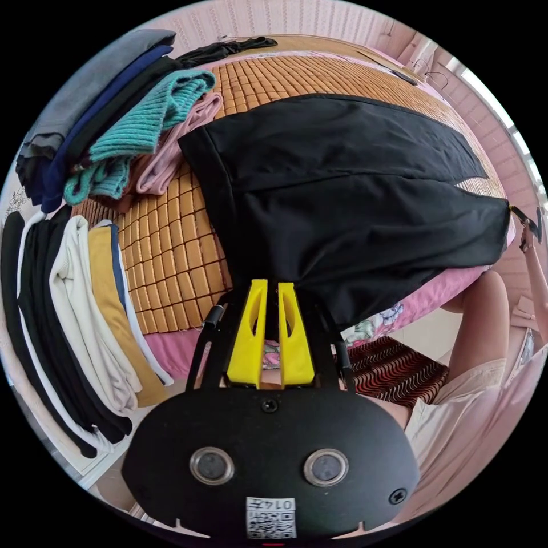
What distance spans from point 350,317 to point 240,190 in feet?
0.76

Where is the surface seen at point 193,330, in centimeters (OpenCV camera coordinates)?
(-13.0, 8.0, 22.6)

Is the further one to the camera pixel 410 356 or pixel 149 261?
pixel 410 356

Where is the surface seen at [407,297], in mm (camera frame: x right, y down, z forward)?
(223, 30, 218)

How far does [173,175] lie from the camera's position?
21.7cm

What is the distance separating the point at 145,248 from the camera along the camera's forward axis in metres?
0.23

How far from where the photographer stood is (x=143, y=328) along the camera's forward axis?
9.11 inches

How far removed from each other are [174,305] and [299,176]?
266 mm

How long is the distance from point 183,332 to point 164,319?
0.04 metres

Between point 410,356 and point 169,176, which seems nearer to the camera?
point 169,176

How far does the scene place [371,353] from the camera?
20.29 inches

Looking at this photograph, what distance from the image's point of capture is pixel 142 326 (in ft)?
0.76

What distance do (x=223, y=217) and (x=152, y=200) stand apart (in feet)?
0.55

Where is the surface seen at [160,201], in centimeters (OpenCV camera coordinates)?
(-20.6, -13.9, 22.1)

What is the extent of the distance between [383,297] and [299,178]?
20.0 centimetres

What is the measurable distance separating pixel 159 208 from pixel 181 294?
16.0 centimetres

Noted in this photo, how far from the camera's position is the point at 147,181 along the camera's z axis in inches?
7.80

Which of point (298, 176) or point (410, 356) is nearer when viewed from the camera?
point (298, 176)

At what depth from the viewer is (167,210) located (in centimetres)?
22.2

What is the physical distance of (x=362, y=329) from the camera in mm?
225

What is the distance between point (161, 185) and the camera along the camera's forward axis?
0.21 m
